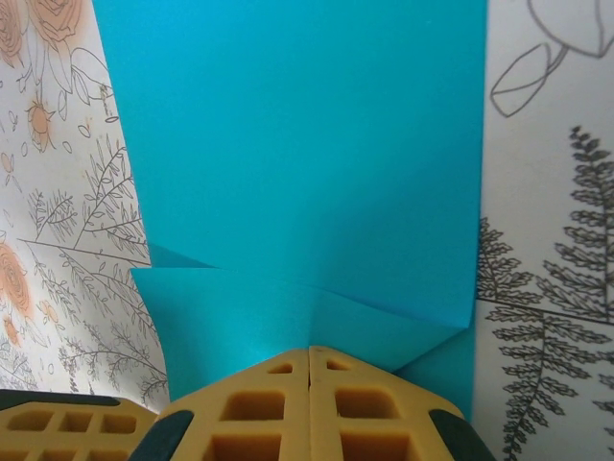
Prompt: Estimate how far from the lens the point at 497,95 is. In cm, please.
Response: 5.7 centimeters

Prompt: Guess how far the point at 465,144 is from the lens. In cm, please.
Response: 6.1 centimeters

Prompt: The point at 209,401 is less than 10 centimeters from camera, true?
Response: Yes

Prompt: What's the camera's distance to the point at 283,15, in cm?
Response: 7.4 centimeters

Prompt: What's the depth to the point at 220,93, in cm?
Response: 8.8 centimeters

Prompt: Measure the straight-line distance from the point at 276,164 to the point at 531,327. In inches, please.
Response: 2.3 inches

